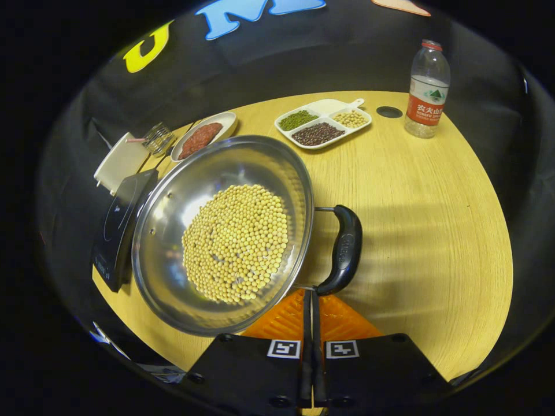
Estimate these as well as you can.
camera to point (362,268) distance pls
Give it in cm. A rough figure will do.
16
what depth is point (387,122) at
Give it in cm. A rough figure will do.
26
Depth-wise, which is further back, point (292,305) or point (215,323)?
point (215,323)
What's the distance from my viewpoint to point (287,302) (cm)? A rough figure will do.
11
Range to point (365,246) (cm)? A rough figure will do.
17
how far apart point (287,302) and point (155,189)
Give it in cm. A rough figure will do.
28
Please give distance of point (362,268) from point (365,246). Give it in cm. A rough figure will do.
3
Quick one: depth of point (155,189) (cm)? A rough figure will do.
26
